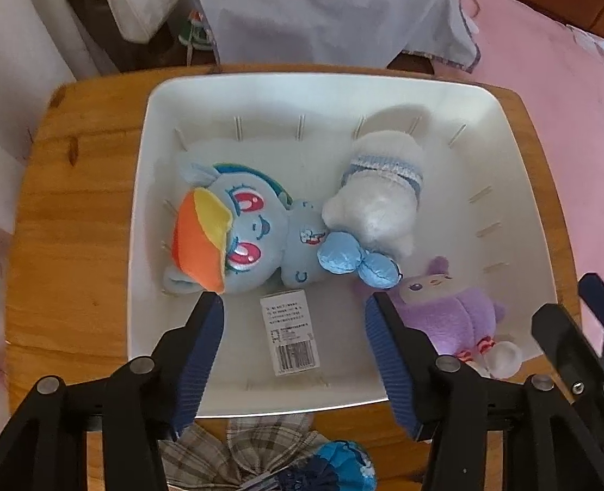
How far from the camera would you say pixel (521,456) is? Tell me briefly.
Maybe 5.4 cm.
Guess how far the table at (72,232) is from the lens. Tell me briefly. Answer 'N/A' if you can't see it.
Depth: 19.9 cm.
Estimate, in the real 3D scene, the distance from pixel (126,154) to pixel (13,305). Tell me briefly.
It's about 14.7 cm.
